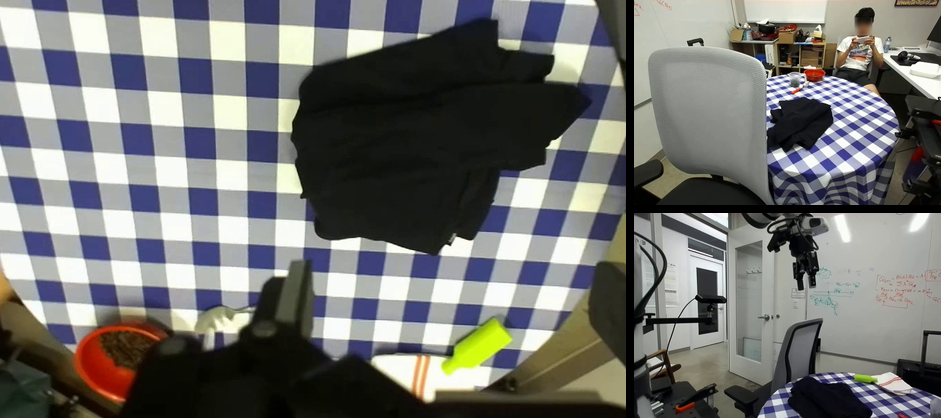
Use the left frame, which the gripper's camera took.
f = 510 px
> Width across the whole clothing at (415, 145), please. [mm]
Somewhere near 381 millimeters.
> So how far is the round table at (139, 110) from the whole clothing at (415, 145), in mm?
Best guess: 362 millimeters.
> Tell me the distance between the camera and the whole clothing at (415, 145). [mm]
Close to 648 millimeters.
